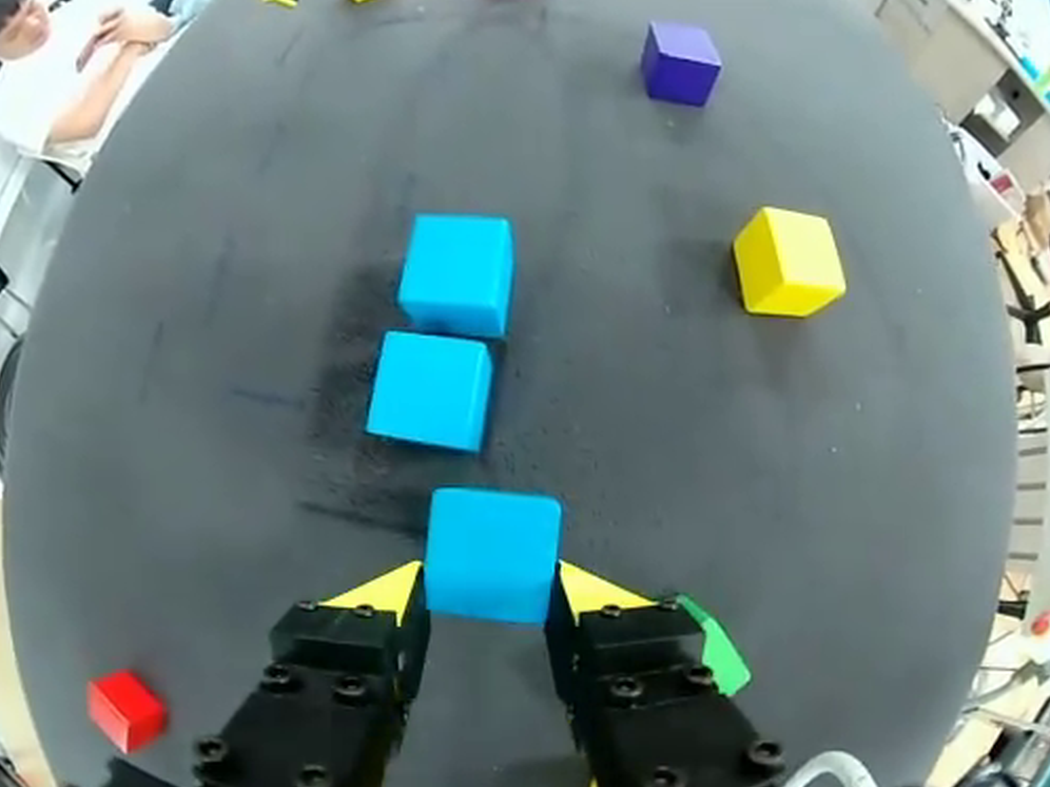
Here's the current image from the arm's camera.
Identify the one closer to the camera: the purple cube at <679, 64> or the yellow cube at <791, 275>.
The yellow cube

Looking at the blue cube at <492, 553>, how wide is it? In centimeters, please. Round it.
3 cm

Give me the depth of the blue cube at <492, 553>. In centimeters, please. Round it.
10 cm

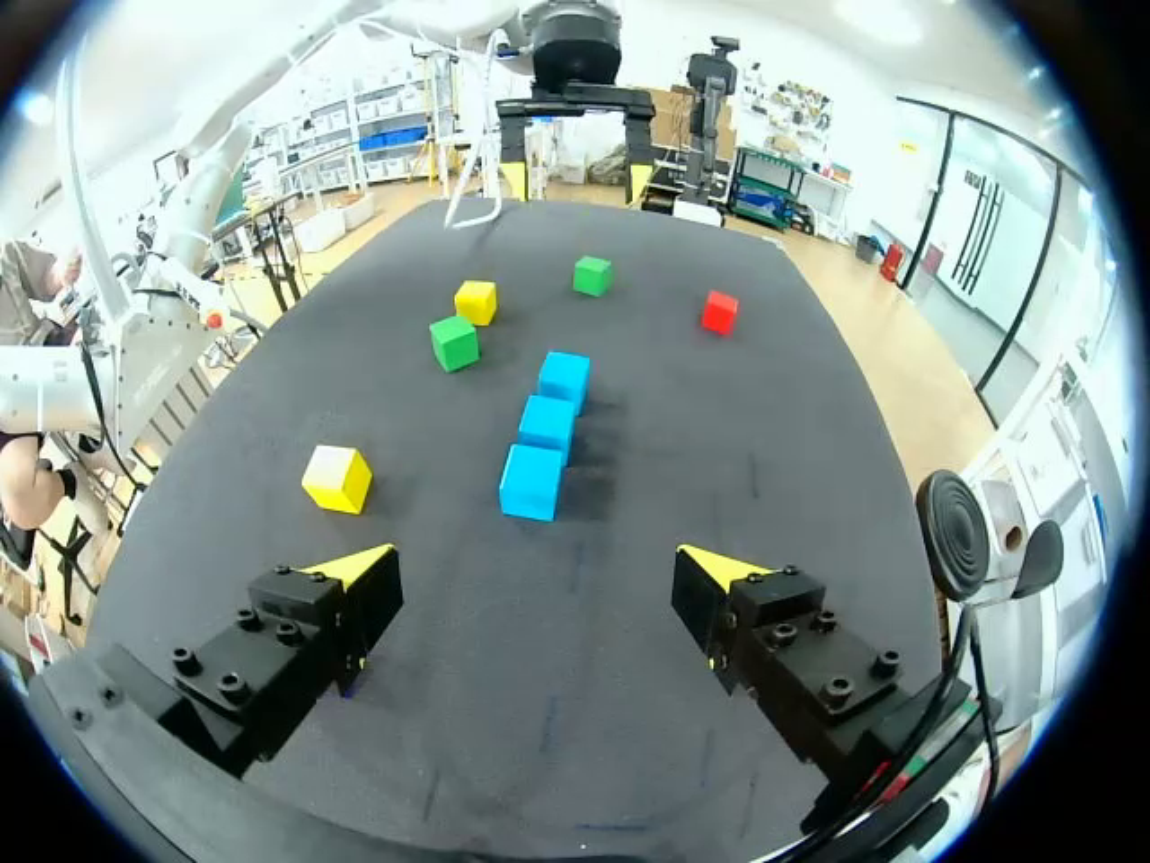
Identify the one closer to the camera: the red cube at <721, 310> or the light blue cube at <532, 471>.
The light blue cube

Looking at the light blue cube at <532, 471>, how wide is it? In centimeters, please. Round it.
3 cm

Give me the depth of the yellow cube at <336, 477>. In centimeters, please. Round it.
19 cm

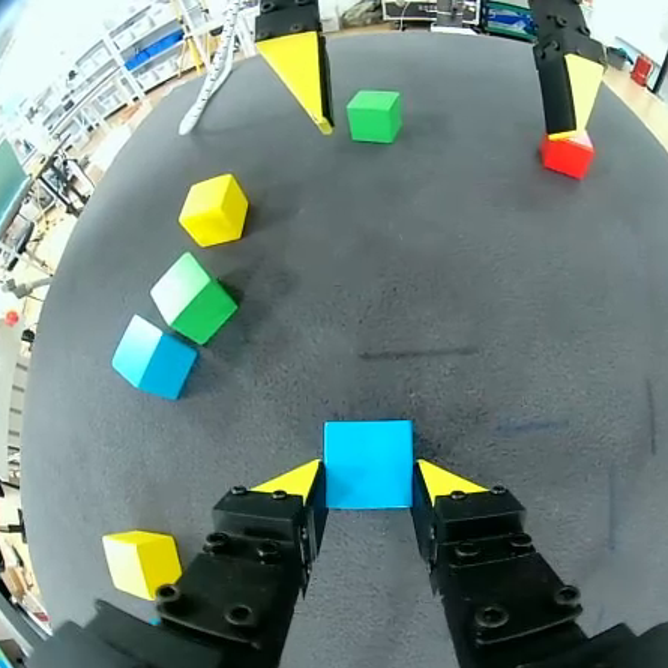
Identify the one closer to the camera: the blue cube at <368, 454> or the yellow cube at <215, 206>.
The blue cube

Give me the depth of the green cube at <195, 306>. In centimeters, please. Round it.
13 cm

